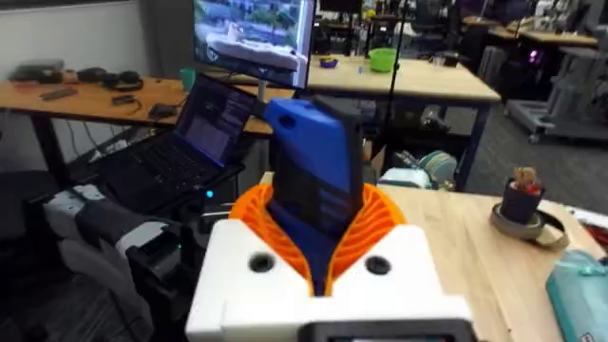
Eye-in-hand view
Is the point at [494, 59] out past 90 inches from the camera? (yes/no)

Yes

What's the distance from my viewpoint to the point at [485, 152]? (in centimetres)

315.2

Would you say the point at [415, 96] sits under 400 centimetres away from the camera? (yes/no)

Yes

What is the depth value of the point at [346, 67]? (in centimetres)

253.7

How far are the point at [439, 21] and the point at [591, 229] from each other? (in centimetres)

583.5

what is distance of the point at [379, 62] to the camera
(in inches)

95.6

